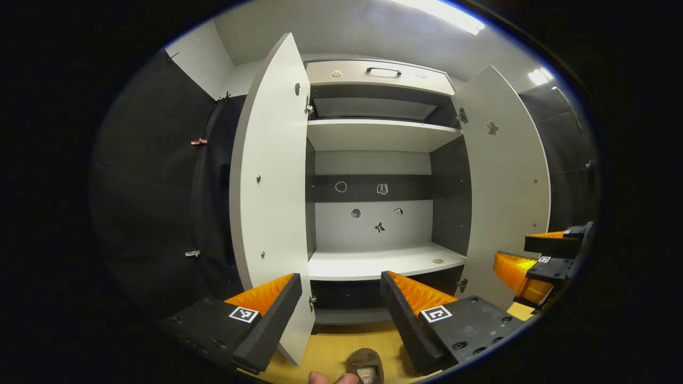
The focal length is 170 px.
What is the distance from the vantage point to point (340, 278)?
37.6 cm

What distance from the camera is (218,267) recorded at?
745 millimetres

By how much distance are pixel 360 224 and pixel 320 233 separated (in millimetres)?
161

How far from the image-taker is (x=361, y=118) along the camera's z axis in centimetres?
70.2

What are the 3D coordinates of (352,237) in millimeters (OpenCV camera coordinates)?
(45, 196, 654)

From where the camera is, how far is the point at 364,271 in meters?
0.40

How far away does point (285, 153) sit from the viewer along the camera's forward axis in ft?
0.90

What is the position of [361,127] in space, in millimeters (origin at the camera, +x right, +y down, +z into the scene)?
(60, -222, 466)

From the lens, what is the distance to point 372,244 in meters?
0.65

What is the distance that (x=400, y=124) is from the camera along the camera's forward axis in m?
0.43

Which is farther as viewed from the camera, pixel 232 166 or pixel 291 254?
pixel 291 254

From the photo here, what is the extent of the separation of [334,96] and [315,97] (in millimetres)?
68

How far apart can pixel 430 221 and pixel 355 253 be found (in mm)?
362

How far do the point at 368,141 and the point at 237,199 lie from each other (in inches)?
20.48

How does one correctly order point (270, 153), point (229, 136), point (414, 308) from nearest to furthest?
point (414, 308), point (270, 153), point (229, 136)

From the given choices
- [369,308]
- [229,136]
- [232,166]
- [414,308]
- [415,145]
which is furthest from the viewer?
[229,136]

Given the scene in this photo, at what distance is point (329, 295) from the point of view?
533 millimetres

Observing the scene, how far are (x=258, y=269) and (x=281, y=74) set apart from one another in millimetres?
331

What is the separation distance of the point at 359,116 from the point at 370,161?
9.78 inches

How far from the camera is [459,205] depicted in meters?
0.46

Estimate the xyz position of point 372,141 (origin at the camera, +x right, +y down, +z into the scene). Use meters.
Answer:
(0.112, -0.214, 0.573)

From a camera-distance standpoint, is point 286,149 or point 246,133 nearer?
point 246,133

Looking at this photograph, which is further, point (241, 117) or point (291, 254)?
point (291, 254)
